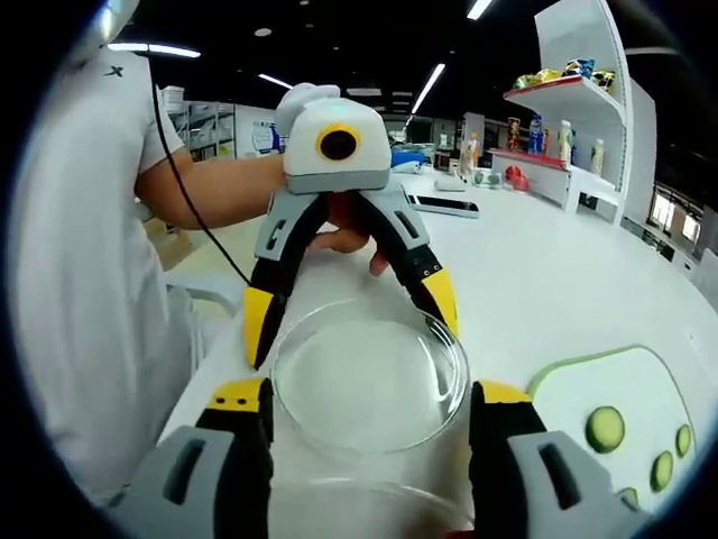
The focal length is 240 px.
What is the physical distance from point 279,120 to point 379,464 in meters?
0.212

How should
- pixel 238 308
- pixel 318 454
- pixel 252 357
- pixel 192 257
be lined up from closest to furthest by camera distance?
pixel 318 454 → pixel 252 357 → pixel 238 308 → pixel 192 257

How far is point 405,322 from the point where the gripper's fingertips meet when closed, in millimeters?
43

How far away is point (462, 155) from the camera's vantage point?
1.020 meters

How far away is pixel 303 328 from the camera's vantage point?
15.5cm

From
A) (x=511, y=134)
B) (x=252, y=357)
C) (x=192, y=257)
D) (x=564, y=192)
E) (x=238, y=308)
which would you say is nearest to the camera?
(x=252, y=357)

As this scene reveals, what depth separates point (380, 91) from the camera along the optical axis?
4636mm

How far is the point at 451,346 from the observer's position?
13.3 cm

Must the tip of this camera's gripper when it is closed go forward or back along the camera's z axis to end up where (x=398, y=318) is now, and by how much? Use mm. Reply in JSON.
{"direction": "forward", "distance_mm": 41}

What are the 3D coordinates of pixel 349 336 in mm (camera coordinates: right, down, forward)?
(-15, 43, 153)

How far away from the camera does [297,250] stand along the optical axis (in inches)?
6.33

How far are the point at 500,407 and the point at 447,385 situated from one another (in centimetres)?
4.8

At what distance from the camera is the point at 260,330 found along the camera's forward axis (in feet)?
0.407

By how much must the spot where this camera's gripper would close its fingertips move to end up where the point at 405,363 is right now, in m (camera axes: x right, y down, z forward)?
(0.009, 0.000, 0.006)

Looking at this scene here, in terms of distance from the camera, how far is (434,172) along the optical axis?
1030mm

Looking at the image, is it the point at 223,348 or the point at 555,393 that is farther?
the point at 223,348

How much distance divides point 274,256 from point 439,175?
0.965 m

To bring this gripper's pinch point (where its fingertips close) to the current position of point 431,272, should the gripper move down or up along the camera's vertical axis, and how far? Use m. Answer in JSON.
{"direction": "up", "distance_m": 0.054}

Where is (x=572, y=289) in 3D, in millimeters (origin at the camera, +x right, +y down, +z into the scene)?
(223, 20, 195)

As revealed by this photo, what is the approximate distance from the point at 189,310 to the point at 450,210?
45.7cm

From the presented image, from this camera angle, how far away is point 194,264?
1.745 metres

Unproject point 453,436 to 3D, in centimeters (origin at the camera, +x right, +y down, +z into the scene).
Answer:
(4.0, 8.0, 9.0)

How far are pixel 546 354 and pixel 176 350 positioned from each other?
0.323 metres

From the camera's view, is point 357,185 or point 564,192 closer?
point 357,185

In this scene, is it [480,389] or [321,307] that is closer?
[480,389]

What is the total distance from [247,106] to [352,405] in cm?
613.7

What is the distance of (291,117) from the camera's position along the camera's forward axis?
132 mm
